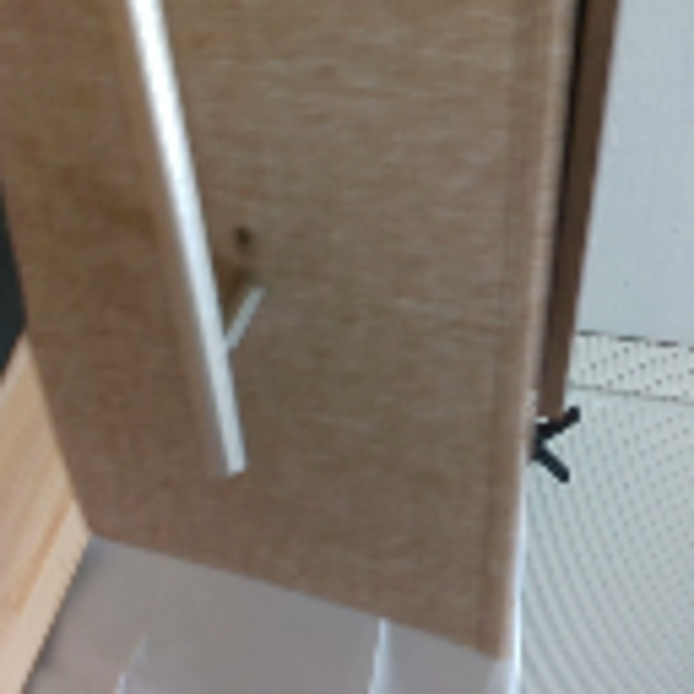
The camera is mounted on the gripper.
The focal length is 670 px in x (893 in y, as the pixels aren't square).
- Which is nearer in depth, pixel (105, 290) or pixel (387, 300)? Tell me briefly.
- Pixel (387, 300) is nearer.
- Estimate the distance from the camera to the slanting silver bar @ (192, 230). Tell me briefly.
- It's roughly 18.5cm from the lens.
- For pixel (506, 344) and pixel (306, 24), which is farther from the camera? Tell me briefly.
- Pixel (506, 344) is the farther one.
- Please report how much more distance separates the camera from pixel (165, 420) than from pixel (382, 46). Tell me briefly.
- I'd say 9.2cm.
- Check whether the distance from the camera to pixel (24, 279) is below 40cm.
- yes
